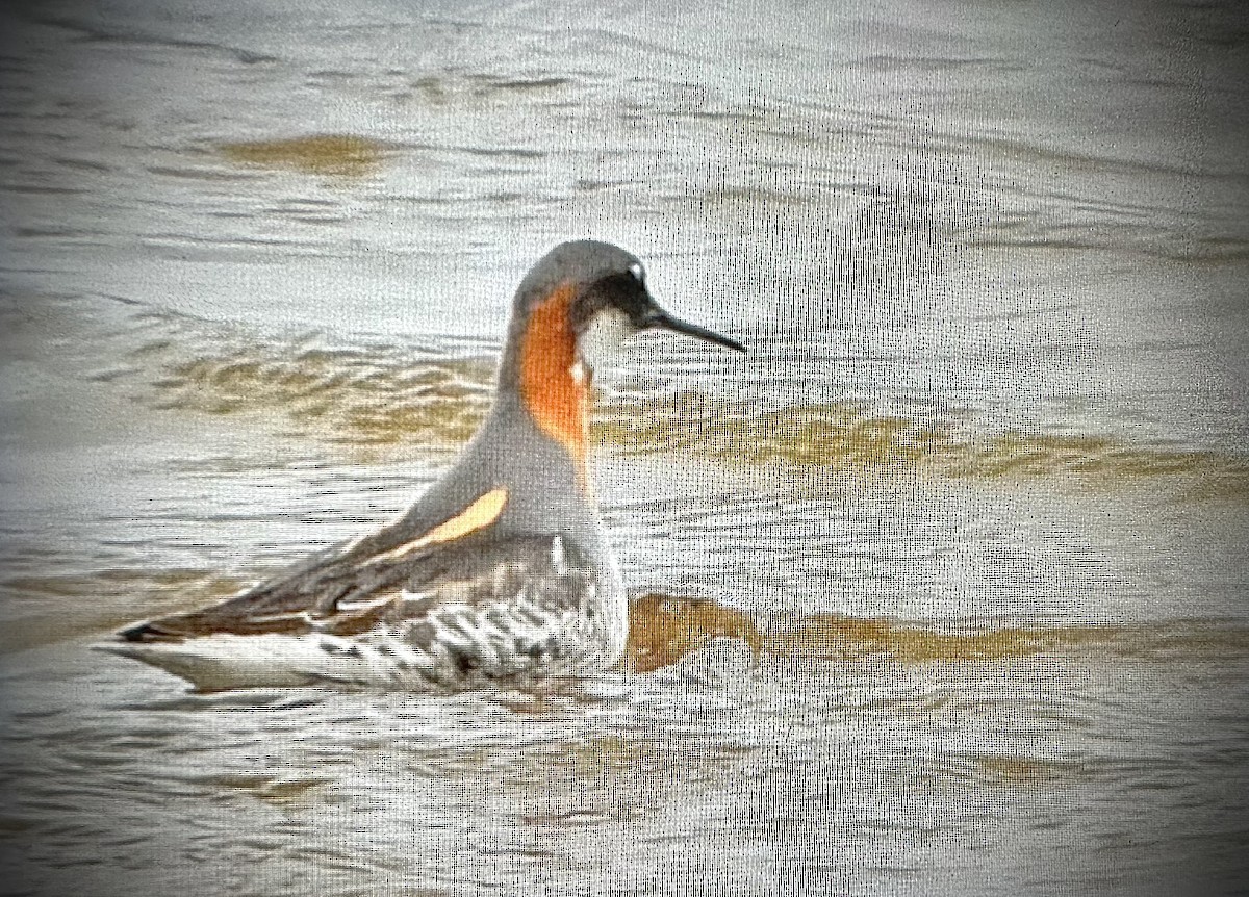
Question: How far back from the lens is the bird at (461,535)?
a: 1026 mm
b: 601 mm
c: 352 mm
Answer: c

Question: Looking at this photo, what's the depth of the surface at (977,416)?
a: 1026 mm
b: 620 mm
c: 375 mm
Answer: c

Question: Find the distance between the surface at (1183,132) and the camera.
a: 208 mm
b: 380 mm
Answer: b

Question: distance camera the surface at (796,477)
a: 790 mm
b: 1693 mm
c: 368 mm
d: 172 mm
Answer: c

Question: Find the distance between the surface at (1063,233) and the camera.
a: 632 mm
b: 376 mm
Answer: b

